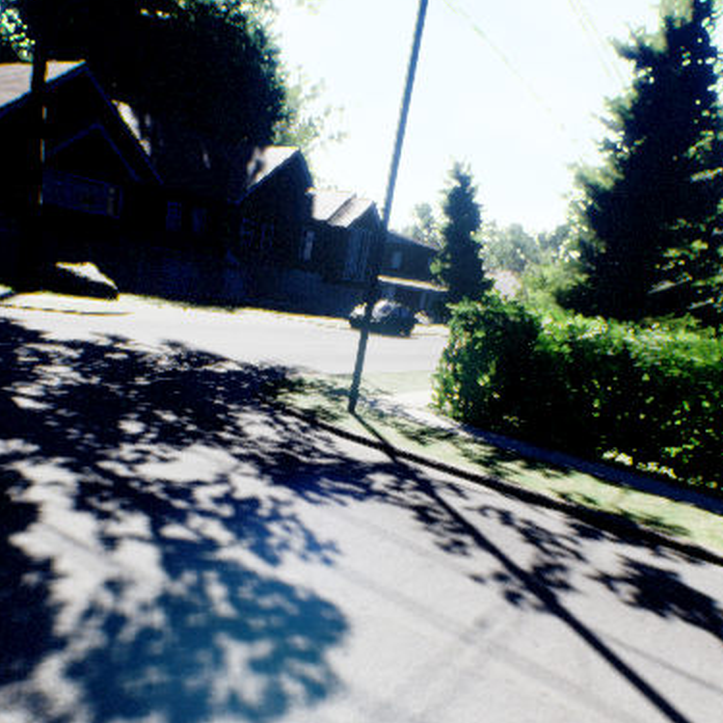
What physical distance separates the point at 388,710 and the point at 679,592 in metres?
4.05

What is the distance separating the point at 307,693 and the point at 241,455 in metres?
4.77

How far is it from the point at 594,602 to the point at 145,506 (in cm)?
436

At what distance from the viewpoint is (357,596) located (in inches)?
189

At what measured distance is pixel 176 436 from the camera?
27.4ft

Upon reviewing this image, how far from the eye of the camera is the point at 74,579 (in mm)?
4304

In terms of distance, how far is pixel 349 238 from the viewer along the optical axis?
4331 centimetres

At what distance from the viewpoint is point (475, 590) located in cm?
529

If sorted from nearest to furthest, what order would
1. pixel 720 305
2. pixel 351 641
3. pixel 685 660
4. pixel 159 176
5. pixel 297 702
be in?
pixel 297 702 < pixel 351 641 < pixel 685 660 < pixel 720 305 < pixel 159 176

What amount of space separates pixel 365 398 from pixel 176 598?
916 centimetres

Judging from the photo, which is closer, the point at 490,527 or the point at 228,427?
the point at 490,527

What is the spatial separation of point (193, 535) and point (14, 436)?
3.21 metres

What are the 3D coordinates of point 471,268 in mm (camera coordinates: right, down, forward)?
(9899, -7954, 57867)

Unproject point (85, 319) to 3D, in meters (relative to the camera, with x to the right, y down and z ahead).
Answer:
(-8.28, -1.16, 18.70)

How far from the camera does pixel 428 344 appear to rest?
107 ft

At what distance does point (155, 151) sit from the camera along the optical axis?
38916 millimetres

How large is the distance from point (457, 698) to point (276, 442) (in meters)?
5.70

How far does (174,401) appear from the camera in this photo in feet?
33.6

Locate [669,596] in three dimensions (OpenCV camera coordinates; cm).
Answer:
(308, 237, 594)

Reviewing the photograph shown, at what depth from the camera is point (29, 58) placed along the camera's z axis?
59.4 m

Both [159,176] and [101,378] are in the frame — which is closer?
[101,378]

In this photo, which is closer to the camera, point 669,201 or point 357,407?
point 357,407

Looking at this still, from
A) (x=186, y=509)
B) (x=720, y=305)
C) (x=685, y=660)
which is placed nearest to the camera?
(x=685, y=660)
